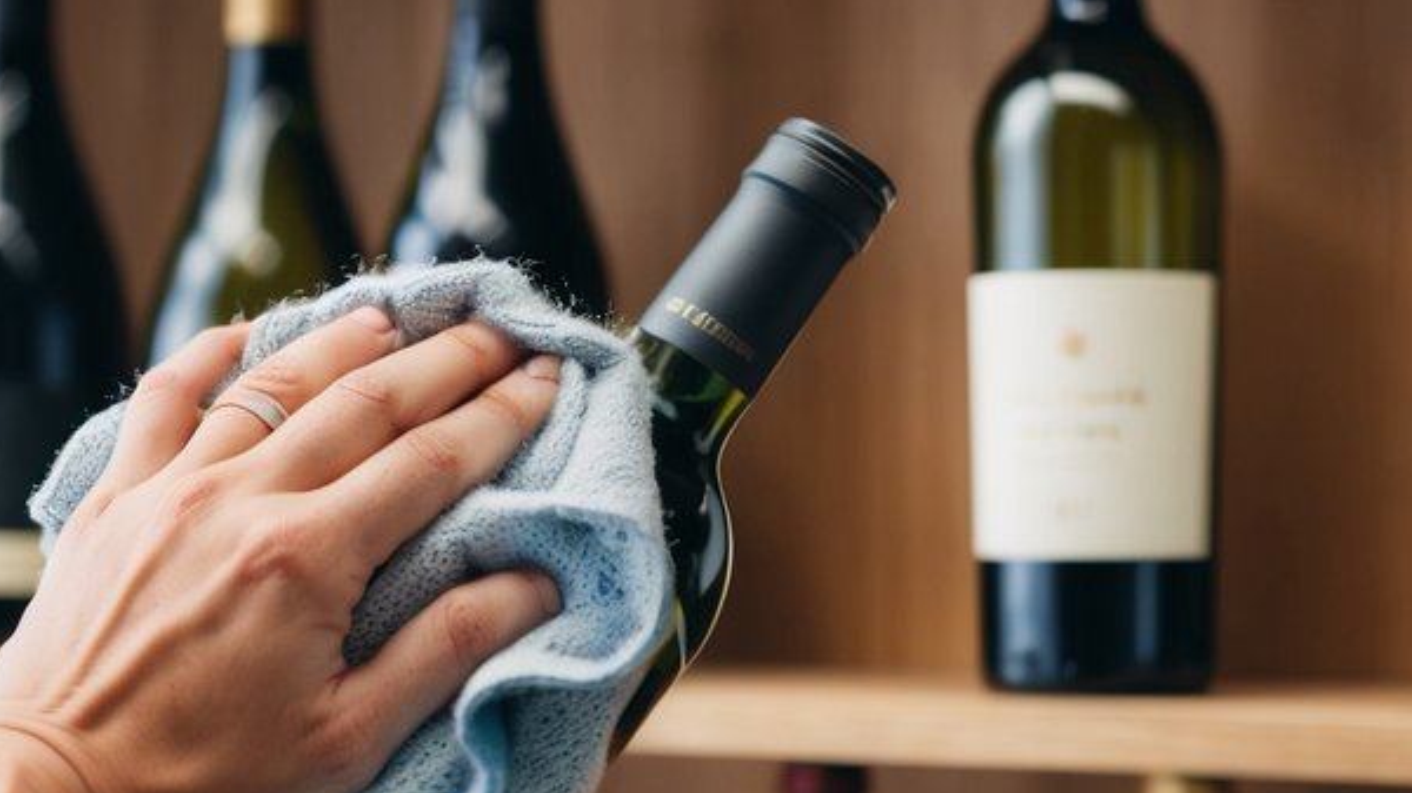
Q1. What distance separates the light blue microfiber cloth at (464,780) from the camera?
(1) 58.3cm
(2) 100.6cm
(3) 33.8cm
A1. (2)

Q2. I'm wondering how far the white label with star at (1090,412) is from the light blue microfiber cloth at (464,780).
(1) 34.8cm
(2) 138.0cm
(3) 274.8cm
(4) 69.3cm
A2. (1)

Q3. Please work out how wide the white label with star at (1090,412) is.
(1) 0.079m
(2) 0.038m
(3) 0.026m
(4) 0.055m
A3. (1)

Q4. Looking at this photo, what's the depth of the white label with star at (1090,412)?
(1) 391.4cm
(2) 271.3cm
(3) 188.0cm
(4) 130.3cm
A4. (4)

